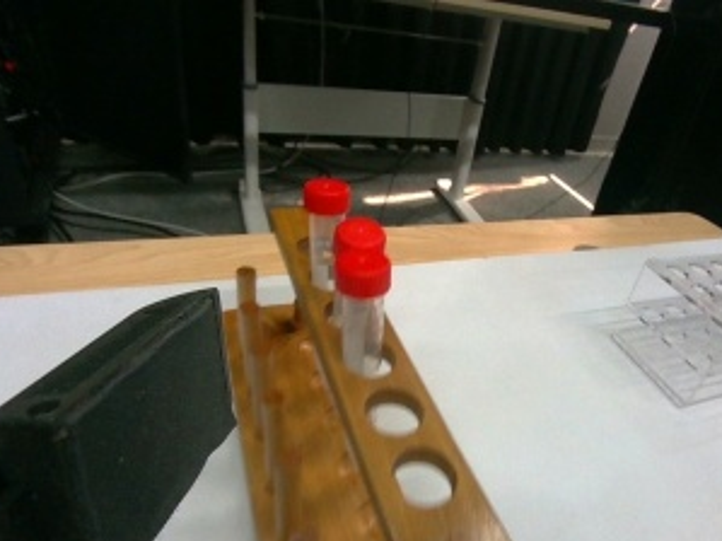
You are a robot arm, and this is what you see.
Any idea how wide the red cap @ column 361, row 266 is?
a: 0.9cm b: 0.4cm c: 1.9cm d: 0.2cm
c
